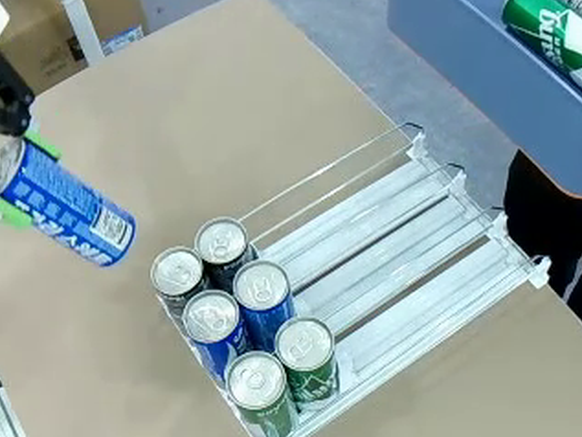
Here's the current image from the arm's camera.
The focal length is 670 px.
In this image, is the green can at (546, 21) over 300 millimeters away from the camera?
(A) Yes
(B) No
(A) Yes
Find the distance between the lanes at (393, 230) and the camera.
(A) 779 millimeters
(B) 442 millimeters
(A) 779 millimeters
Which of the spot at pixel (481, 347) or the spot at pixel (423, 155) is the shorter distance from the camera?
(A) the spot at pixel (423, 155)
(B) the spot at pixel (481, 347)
(B) the spot at pixel (481, 347)
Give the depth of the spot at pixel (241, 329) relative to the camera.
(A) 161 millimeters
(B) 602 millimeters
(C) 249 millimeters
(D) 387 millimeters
(B) 602 millimeters
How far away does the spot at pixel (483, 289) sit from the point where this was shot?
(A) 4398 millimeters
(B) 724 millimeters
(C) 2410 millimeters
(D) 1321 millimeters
(B) 724 millimeters
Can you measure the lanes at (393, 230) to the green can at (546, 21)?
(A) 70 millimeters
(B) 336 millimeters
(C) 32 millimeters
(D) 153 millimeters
(B) 336 millimeters
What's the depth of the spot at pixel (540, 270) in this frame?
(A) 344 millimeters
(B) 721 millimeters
(B) 721 millimeters
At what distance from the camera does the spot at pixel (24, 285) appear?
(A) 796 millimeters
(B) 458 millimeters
(A) 796 millimeters
